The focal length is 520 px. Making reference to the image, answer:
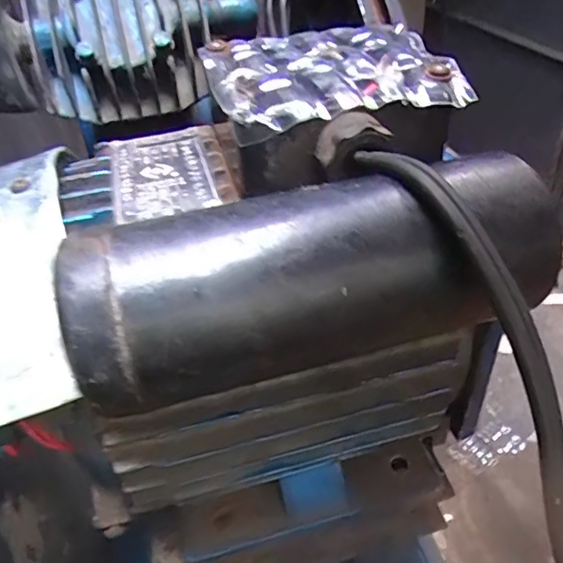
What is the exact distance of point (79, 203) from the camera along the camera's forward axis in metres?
0.206

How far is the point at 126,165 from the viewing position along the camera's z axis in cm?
22.5

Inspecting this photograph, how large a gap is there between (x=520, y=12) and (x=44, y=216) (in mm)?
1699

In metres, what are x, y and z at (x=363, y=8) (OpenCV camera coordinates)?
(0.064, -0.215, 0.407)

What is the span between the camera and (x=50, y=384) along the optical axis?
0.546ft

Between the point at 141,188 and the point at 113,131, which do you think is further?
the point at 113,131

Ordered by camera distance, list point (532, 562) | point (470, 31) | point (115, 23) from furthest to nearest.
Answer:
point (470, 31)
point (532, 562)
point (115, 23)

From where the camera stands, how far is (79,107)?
336 mm

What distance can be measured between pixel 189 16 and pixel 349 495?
0.980ft

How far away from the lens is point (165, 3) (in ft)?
1.084

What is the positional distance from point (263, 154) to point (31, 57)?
0.239 metres

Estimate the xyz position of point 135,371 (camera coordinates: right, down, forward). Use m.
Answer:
(-0.037, 0.023, 0.131)

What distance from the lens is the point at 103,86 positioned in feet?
1.053

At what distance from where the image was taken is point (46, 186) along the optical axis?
20.4cm

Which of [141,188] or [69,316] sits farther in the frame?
[141,188]

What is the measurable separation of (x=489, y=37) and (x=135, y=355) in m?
1.679

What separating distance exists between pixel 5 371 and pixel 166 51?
0.236 meters

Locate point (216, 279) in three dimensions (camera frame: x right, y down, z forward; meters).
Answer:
(-0.019, 0.000, 0.150)

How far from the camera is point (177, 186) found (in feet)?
0.676

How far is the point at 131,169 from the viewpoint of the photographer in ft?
0.726

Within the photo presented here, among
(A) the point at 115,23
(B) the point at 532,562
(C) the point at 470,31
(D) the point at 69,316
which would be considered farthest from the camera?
(C) the point at 470,31

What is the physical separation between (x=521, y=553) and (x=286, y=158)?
3.619ft

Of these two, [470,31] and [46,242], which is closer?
[46,242]
